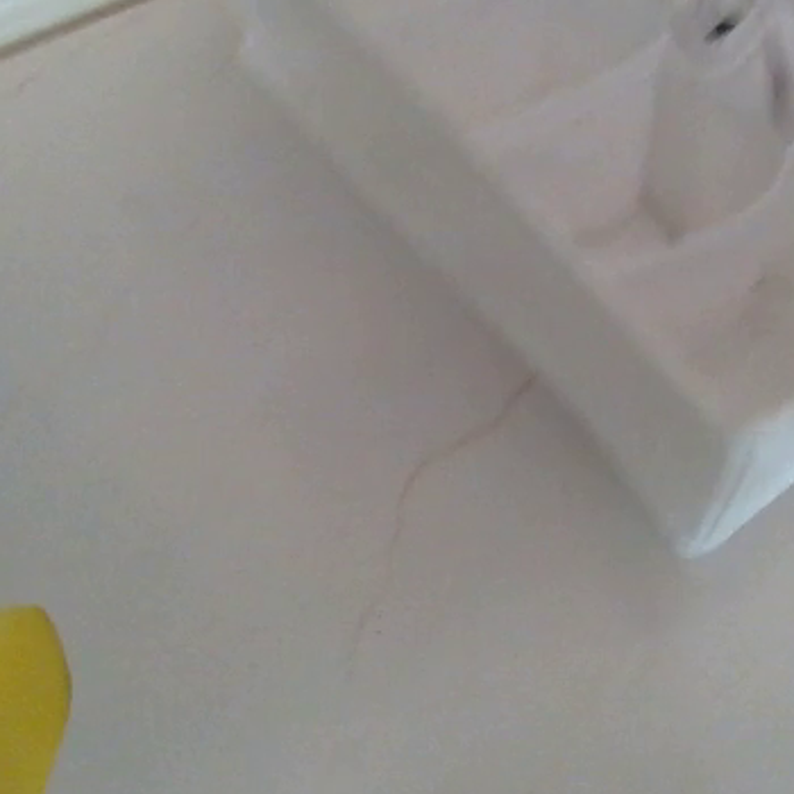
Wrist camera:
The white sock at pixel column 738, row 85 is the target. How far do I shift sideways and vertically to align?
(a) left: 7 cm, up: 2 cm
(b) right: 7 cm, up: 2 cm
Answer:
b
Approach-axis distance from fingertips to the white sock at pixel column 738, row 85, please.
(a) 10 cm
(b) 23 cm
Answer:
b
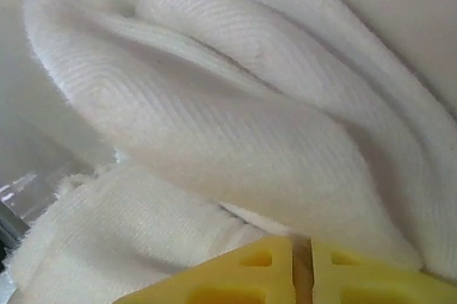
The folded white ribbed fabric sock at pixel column 278, row 115 is the target. How far do I shift sideways and vertically to align?
(a) left: 0 cm, up: 4 cm
(b) left: 0 cm, down: 4 cm
Answer:
a
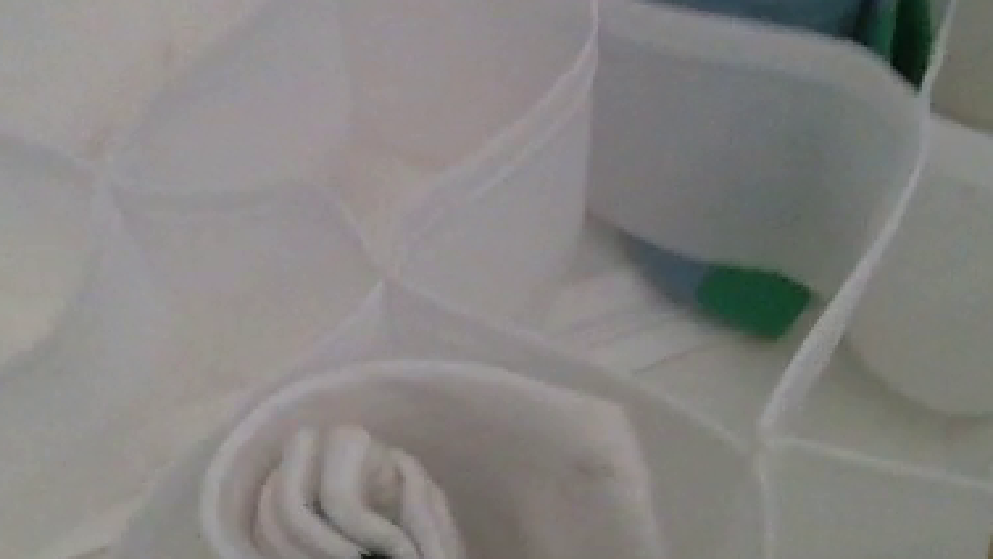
The white sock at pixel column 354, row 555 is the target. How far do I shift sideways and vertically to align?
(a) left: 1 cm, up: 4 cm
(b) left: 1 cm, down: 4 cm
Answer:
b
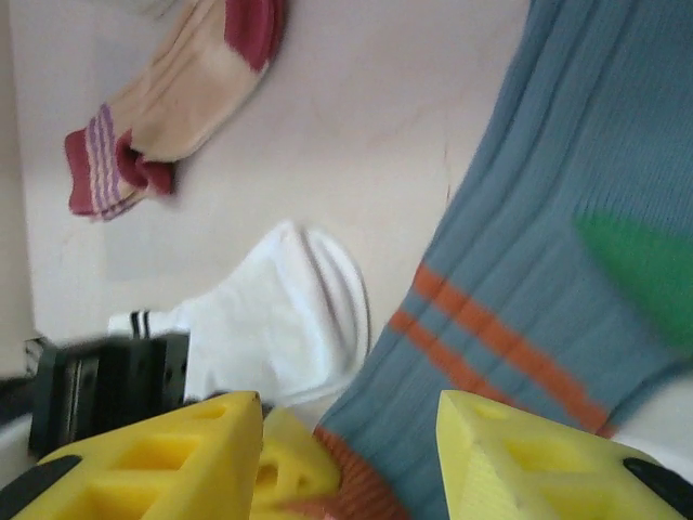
The grey sock at pixel column 541, row 217 is the target. How far do I shift sideways and vertically to align?
(a) right: 6 cm, down: 2 cm
(b) left: 6 cm, down: 2 cm
(c) right: 6 cm, up: 2 cm
(d) left: 6 cm, up: 2 cm
Answer:
c
